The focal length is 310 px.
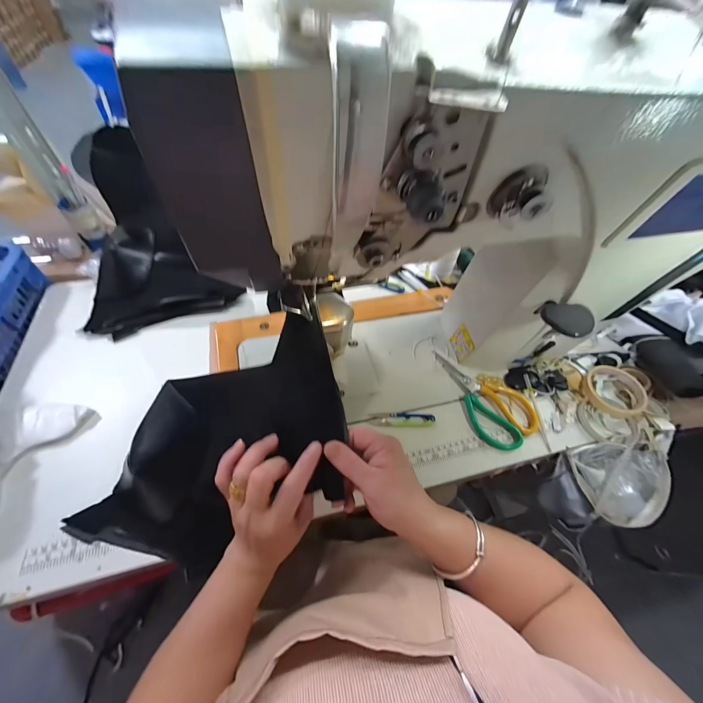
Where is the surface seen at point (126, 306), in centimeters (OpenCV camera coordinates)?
(-39.2, -7.8, 54.8)

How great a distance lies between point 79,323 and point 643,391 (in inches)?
37.22

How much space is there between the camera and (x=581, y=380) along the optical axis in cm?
53.2

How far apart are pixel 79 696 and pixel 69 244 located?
3.482ft

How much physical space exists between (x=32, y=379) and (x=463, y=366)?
2.257 ft

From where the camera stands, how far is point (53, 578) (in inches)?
13.63

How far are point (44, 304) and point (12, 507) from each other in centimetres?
36.9

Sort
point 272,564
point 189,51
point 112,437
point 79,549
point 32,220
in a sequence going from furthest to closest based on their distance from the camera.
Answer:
point 32,220, point 112,437, point 79,549, point 272,564, point 189,51

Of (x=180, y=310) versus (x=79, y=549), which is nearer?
(x=79, y=549)

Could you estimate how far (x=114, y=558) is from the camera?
1.192 feet

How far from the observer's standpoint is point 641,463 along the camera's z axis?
1.601 feet

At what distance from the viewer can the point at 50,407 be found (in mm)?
453

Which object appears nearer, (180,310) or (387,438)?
(387,438)

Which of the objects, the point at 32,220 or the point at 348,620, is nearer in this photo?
the point at 348,620

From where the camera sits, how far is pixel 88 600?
82.5 centimetres

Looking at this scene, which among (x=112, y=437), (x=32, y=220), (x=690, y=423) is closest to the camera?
(x=112, y=437)

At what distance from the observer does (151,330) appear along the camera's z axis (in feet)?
1.848

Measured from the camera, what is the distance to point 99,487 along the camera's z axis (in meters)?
0.423

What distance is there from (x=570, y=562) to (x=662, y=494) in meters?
0.743

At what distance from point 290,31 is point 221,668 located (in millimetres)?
446

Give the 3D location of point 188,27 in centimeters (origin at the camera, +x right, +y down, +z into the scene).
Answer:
(-6.7, -13.2, 12.8)

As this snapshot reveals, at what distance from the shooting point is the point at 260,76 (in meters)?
0.136

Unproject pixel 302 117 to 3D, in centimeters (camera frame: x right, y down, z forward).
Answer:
(-2.4, -11.3, 15.2)
